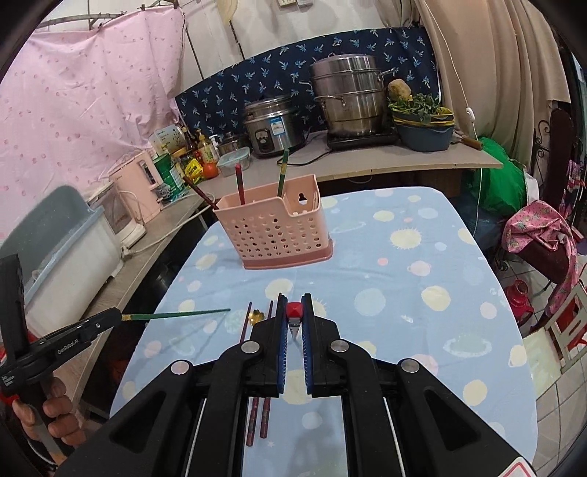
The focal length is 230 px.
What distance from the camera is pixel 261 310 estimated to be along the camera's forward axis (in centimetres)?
37.2

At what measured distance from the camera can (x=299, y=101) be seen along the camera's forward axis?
101.1 centimetres

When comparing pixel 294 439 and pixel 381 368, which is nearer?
pixel 381 368

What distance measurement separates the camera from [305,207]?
42.2cm

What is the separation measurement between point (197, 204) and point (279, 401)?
658 millimetres

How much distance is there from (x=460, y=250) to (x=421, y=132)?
46.5 centimetres

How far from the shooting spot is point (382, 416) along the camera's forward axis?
1.65 inches

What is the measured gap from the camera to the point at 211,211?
2.992 feet

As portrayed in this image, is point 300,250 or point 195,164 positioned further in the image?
point 195,164

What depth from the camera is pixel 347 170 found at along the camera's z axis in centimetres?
64.7

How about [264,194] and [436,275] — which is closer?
[436,275]

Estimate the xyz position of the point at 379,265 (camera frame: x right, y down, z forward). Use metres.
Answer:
(0.144, 0.033, 0.368)

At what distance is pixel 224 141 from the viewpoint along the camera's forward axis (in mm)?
1086

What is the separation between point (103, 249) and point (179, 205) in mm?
355

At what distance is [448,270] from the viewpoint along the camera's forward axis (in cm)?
31.2

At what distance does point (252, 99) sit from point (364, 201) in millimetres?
921

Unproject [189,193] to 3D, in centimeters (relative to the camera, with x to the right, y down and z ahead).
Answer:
(-46.5, -23.5, 90.6)
